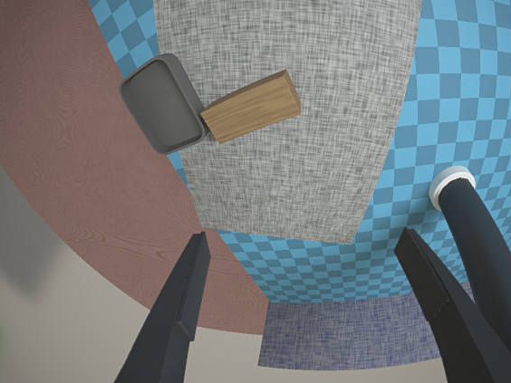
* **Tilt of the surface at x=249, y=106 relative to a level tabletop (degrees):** 0 deg
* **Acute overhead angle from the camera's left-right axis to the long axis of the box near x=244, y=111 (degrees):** 27 deg
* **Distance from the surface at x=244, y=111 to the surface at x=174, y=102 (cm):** 12.0 centimetres
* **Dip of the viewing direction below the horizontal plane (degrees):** 47 deg
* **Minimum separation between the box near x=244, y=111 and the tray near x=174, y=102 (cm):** 1.5 centimetres
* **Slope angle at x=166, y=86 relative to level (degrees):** 0 deg
